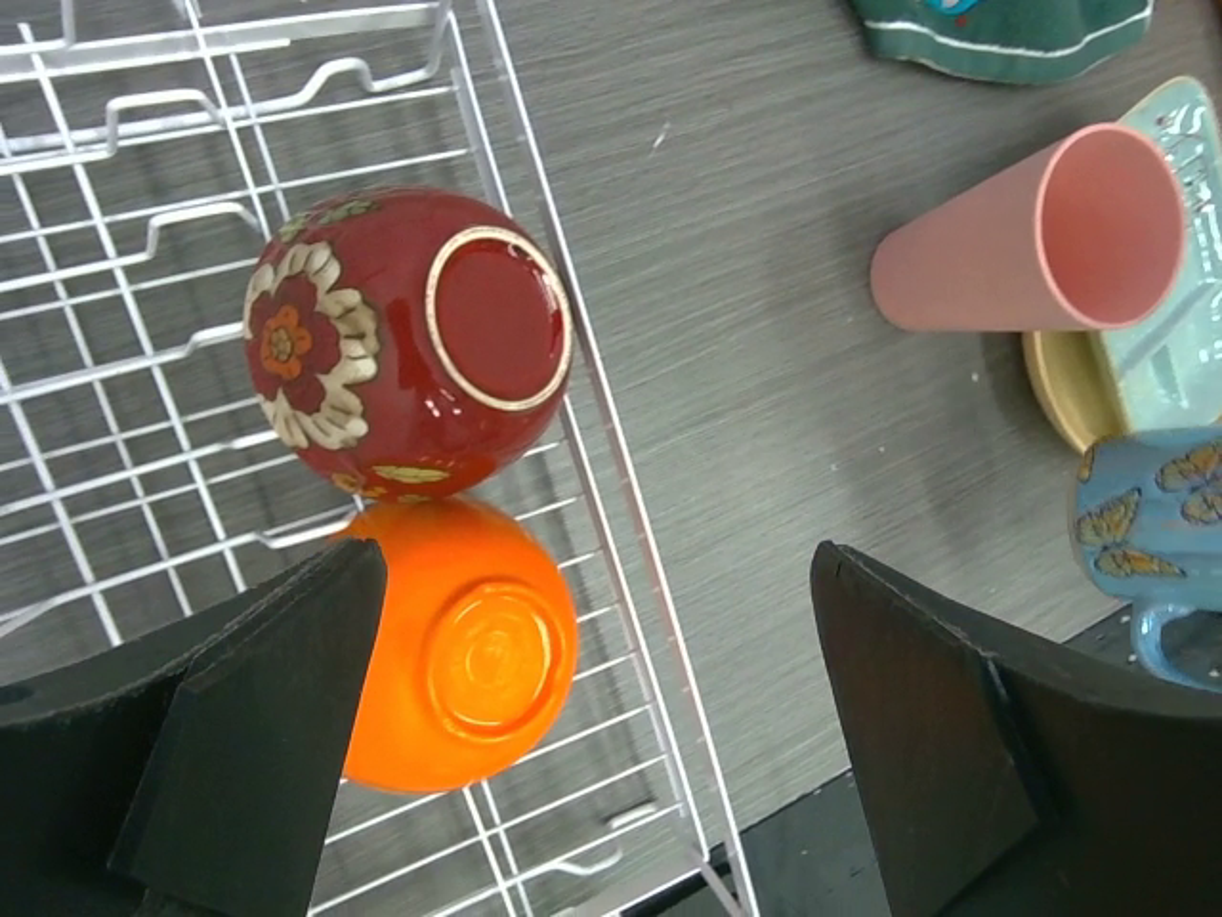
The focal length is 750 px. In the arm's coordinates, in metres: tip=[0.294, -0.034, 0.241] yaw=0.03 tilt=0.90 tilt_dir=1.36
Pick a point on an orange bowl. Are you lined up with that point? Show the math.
Orange bowl: pixel (472, 660)
Going straight down, the gripper lands at: (487, 503)
Error right in the image ≈ -0.010 m
Error up in the image ≈ -0.050 m
Image right, in the arm's axes = (cos(yaw), sin(yaw)) = (cos(0.03), sin(0.03)) = (1.000, 0.030)
Image up, in the arm's axes = (-sin(yaw), cos(yaw)) = (-0.030, 1.000)
Move = error right × image right + error up × image up = -0.010 × (1.000, 0.030) + (-0.050) × (-0.030, 1.000) = (-0.009, -0.050) m
New position = tip + move = (0.294, -0.034) + (-0.009, -0.050) = (0.285, -0.084) m
Distance to move = √((-0.009)² + (-0.050)²) = 0.051 m
Lined up (within 0.02 m)? 0.051 ≥ 0.02, so no
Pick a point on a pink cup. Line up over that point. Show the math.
Pink cup: pixel (1066, 243)
Going straight down, the gripper lands at: (487, 503)
Error right in the image ≈ 0.294 m
Error up in the image ≈ 0.128 m
Image right, in the arm's axes = (cos(yaw), sin(yaw)) = (cos(0.03), sin(0.03)) = (1.000, 0.030)
Image up, in the arm's axes = (-sin(yaw), cos(yaw)) = (-0.030, 1.000)
Move = error right × image right + error up × image up = 0.294 × (1.000, 0.030) + 0.128 × (-0.030, 1.000) = (0.290, 0.137) m
New position = tip + move = (0.294, -0.034) + (0.290, 0.137) = (0.584, 0.103) m
Distance to move = √(0.290² + 0.137²) = 0.321 m
Lined up already (within 0.02 m)? 0.321 ≥ 0.02, so no
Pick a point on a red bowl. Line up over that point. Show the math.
Red bowl: pixel (409, 319)
Going straight down, the gripper lands at: (487, 503)
Error right in the image ≈ -0.032 m
Error up in the image ≈ 0.059 m
Image right, in the arm's axes = (cos(yaw), sin(yaw)) = (cos(0.03), sin(0.03)) = (1.000, 0.030)
Image up, in the arm's axes = (-sin(yaw), cos(yaw)) = (-0.030, 1.000)
Move = error right × image right + error up × image up = -0.032 × (1.000, 0.030) + 0.059 × (-0.030, 1.000) = (-0.034, 0.058) m
New position = tip + move = (0.294, -0.034) + (-0.034, 0.058) = (0.260, 0.024) m
Distance to move = √((-0.034)² + 0.058²) = 0.067 m
Lined up already (within 0.02 m)? 0.067 ≥ 0.02, so no
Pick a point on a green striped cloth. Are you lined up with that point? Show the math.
Green striped cloth: pixel (1028, 42)
Going straight down, the gripper lands at: (487, 503)
Error right in the image ≈ 0.312 m
Error up in the image ≈ 0.254 m
Image right, in the arm's axes = (cos(yaw), sin(yaw)) = (cos(0.03), sin(0.03)) = (1.000, 0.030)
Image up, in the arm's axes = (-sin(yaw), cos(yaw)) = (-0.030, 1.000)
Move = error right × image right + error up × image up = 0.312 × (1.000, 0.030) + 0.254 × (-0.030, 1.000) = (0.304, 0.263) m
New position = tip + move = (0.294, -0.034) + (0.304, 0.263) = (0.598, 0.229) m
Distance to move = √(0.304² + 0.263²) = 0.402 m
Lined up (within 0.02 m)? 0.402 ≥ 0.02, so no
